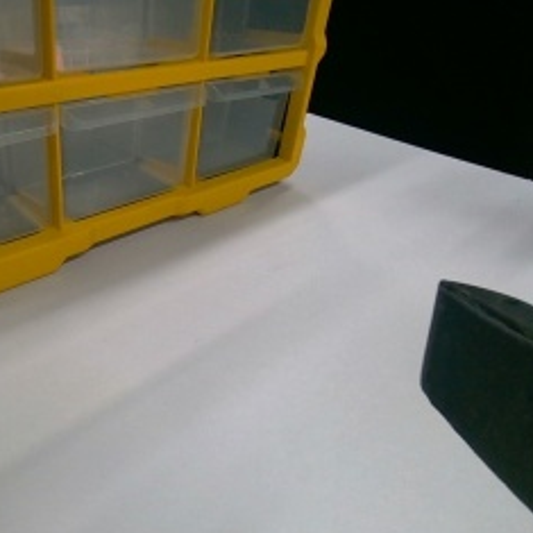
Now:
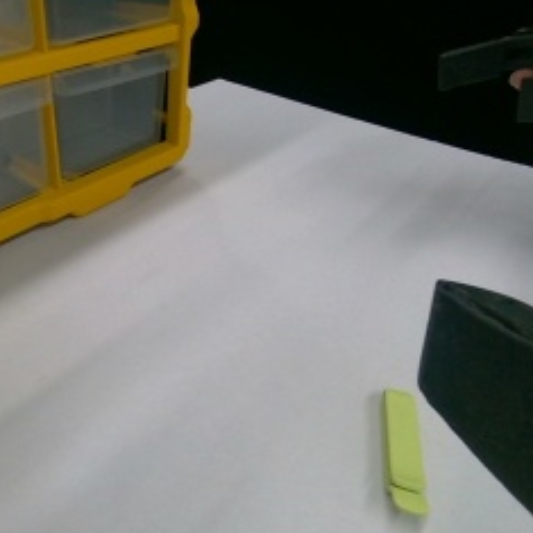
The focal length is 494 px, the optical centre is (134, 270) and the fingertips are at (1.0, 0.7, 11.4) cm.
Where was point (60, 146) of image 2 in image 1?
[199, 148]
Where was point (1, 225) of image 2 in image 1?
[143, 212]
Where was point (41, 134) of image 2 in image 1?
[186, 136]
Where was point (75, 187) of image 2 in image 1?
[203, 187]
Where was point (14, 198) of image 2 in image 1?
[155, 190]
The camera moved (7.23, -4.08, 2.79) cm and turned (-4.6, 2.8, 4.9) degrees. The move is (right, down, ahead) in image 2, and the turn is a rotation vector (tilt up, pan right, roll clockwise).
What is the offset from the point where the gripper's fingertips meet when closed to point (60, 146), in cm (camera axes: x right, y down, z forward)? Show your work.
Same point in image 1: (199, 148)
Lens distortion: small
Without the rotation = (199, 148) rotated by (4.6, -2.8, -4.9) degrees = (163, 101)
Shift in x = 163 - 60 = 103 px
Pixels from centre = 163 - 134 = 29 px
Depth = (focal length * move right - pixels from centre * move ahead) / shift = (494 * 7.23 - 29 * 2.79) / 103 = (3571.62 - 80.91) / 103 = 3490.71 / 103 = 33.9 cm
Right of the camera = (x - centre x) * depth / focal length = (60 - 134) * 33.9 / 494 = -5.1 cm
Down from the camera = (y - centre y) * depth / focal length = (146 - 270) * 33.9 / 494 = -8.5 cm
From the fingertips = (right, down, depth) - fingertips = (-5.1, -8.5, 33.9) - (1.0, 0.7, 11.4) = (-6.1, -9.2, 22.5) cm
Between the fingers? no
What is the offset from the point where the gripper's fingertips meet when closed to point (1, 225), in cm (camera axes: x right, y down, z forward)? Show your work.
Same point in image 1: (143, 212)
Lens distortion: small
Without the rotation = (143, 212) rotated by (4.6, -2.8, -4.9) degrees = (112, 172)
Shift in x = 112 - 1 = 111 px
Pixels from centre = 112 - 134 = -22 px
Depth = (focal length * move right - pixels from centre * move ahead) / shift = (494 * 7.23 - (-22) * 2.79) / 111 = (3571.62 - (-61.38)) / 111 = 3633 / 111 = 32.7 cm
Right of the camera = (x - centre x) * depth / focal length = (1 - 134) * 32.7 / 494 = -8.8 cm
Down from the camera = (y - centre y) * depth / focal length = (225 - 270) * 32.7 / 494 = -3.0 cm
From the fingertips = (right, down, depth) - fingertips = (-8.8, -3.0, 32.7) - (1.0, 0.7, 11.4) = (-9.8, -3.7, 21.3) cm
Between the fingers? no
